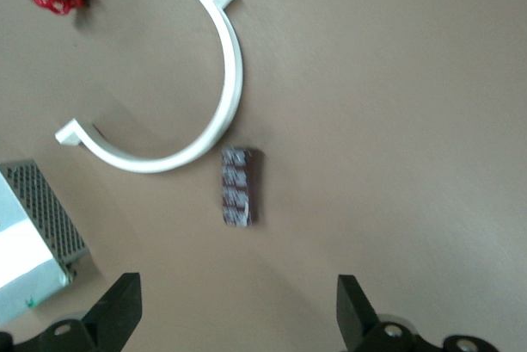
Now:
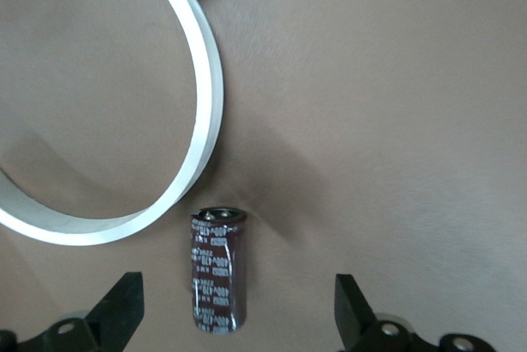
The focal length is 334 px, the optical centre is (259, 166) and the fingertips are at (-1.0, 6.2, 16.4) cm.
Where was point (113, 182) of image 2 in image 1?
[166, 133]
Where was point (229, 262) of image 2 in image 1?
[247, 177]
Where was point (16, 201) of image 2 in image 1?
[103, 143]
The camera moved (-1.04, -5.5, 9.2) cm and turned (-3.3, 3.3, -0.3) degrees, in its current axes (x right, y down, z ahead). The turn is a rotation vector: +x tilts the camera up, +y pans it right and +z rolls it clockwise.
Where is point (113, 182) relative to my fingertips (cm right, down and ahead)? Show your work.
Same point in image 1: (166, 133)
Lens distortion: small
With the camera's turn undone = (166, 133) rotated by (3.3, -3.3, 0.3) degrees = (144, 112)
Parallax in y = 112 - 182 = -70 px
Pixels from centre = 112 - 166 = -54 px
Depth = (focal length * move down - pixels from centre * move ahead) / parallax = (334 * (-5.5) - (-54) * 9.2) / (-70) = (-1837 - (-496.8)) / (-70) = -1340.2 / (-70) = 19.1 cm
Right of the camera = (x - centre x) * depth / focal length = (113 - 259) * 19.1 / 334 = -8.3 cm
Down from the camera = (y - centre y) * depth / focal length = (182 - 166) * 19.1 / 334 = 0.9 cm
From the fingertips = (right, down, depth) - fingertips = (-8.3, 0.9, 19.1) - (-1.0, 6.2, 16.4) = (-7.3, -5.3, 2.7) cm
Between the fingers? no
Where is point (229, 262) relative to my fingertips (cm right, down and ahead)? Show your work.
Same point in image 1: (247, 177)
Lens distortion: small
With the camera's turn undone = (247, 177) rotated by (3.3, -3.3, 0.3) degrees = (228, 158)
Parallax in y = 158 - 262 = -104 px
Pixels from centre = 158 - 166 = -8 px
Depth = (focal length * move down - pixels from centre * move ahead) / parallax = (334 * (-5.5) - (-8) * 9.2) / (-104) = (-1837 - (-73.6)) / (-104) = -1763.4 / (-104) = 17.0 cm
Right of the camera = (x - centre x) * depth / focal length = (229 - 259) * 17.0 / 334 = -1.5 cm
Down from the camera = (y - centre y) * depth / focal length = (262 - 166) * 17.0 / 334 = 4.9 cm
From the fingertips = (right, down, depth) - fingertips = (-1.5, 4.9, 17.0) - (-1.0, 6.2, 16.4) = (-0.5, -1.3, 0.6) cm
Between the fingers? maybe
